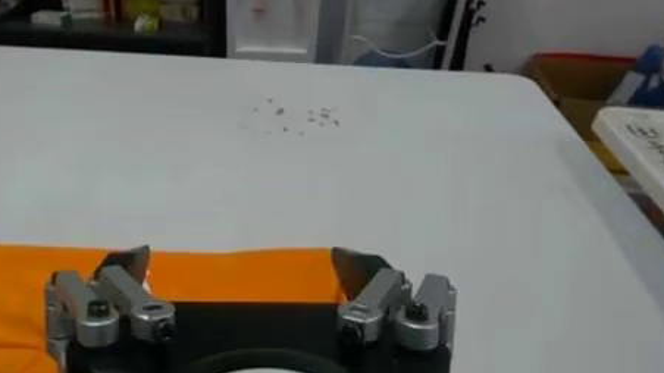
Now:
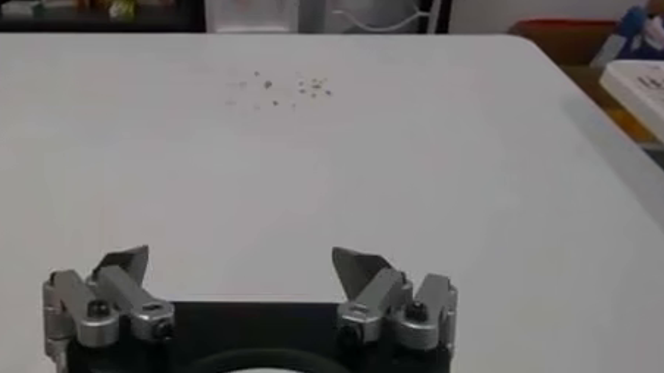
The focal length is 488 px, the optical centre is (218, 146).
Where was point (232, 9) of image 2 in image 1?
[253, 29]
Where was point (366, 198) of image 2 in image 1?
[363, 225]
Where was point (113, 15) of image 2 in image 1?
[138, 29]
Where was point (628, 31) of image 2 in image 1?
[646, 69]
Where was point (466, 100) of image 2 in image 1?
[465, 137]
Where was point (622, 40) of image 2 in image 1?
[640, 78]
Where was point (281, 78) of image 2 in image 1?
[292, 106]
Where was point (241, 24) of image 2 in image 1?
[261, 44]
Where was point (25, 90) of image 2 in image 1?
[56, 105]
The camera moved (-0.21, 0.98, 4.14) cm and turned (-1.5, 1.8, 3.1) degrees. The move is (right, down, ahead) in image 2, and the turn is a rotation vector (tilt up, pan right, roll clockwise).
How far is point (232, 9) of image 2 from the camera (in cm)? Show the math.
In image 1: (253, 29)
Lens distortion: small
Without the rotation = (253, 29) rotated by (1.5, -1.8, -3.1) degrees = (231, 14)
Disparity in y = 14 - 9 = 5 px, too small to triangulate
Depth ≈ 154.4 cm
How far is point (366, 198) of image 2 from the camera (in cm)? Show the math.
In image 1: (363, 225)
Lens distortion: small
Without the rotation = (363, 225) rotated by (1.5, -1.8, -3.1) degrees = (350, 204)
Disparity in x = 350 - 366 = -16 px
Pixels from centre = 350 - 218 = 132 px
Depth = (focal length × move right - pixels from centre × move ahead) / disparity = (488 × (-0.21) - 132 × 4.14) / (-16) = (-102.48 - 546.48) / (-16) = -648.96 / (-16) = 40.6 cm
